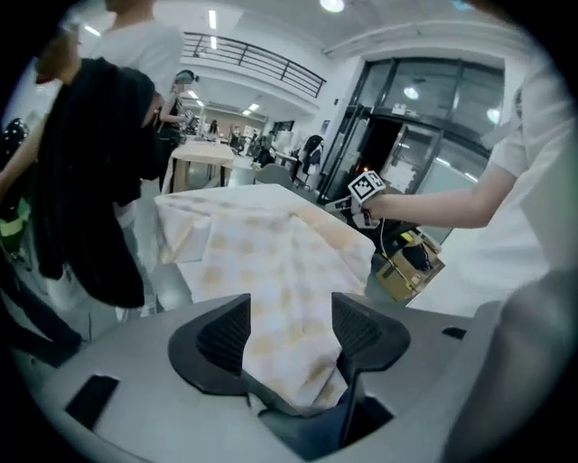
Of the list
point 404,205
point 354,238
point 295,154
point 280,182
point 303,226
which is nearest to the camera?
point 404,205

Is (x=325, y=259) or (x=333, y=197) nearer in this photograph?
(x=325, y=259)

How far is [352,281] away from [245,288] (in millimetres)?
287

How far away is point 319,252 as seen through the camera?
0.406m

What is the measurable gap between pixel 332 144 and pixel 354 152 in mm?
1014

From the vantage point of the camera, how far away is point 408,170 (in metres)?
1.966

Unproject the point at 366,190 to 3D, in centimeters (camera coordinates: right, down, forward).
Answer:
(20.6, -11.0, 34.7)

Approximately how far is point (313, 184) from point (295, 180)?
0.561 m

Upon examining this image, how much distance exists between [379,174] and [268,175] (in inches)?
93.46

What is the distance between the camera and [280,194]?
0.751 m

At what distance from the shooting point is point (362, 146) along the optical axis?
9.018ft

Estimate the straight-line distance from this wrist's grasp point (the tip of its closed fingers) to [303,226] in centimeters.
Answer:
37.8

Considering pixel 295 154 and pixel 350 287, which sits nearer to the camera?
pixel 350 287

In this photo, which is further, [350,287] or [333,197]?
[333,197]

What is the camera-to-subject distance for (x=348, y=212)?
1.407ft

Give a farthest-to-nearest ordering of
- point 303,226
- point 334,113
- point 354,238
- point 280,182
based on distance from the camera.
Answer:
point 334,113
point 280,182
point 354,238
point 303,226

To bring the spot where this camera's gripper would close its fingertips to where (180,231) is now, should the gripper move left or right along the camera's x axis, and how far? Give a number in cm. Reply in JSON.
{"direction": "left", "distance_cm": 30.5}

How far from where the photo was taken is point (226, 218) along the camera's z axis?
419 mm

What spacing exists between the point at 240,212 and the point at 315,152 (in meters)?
3.589

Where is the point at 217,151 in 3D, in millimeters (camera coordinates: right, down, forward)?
(-917, -952, 1406)

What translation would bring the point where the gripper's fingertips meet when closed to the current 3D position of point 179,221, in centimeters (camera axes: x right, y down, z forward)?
(-33.5, -7.8, 21.8)

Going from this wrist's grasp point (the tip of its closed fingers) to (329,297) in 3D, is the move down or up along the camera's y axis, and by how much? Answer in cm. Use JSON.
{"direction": "down", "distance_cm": 10.8}

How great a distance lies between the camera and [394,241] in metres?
1.948

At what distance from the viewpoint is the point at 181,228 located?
313mm

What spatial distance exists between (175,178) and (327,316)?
180.8cm

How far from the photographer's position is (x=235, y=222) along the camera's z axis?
41.7cm

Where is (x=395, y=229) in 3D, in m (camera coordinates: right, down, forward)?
(1.177, -0.004, 1.353)
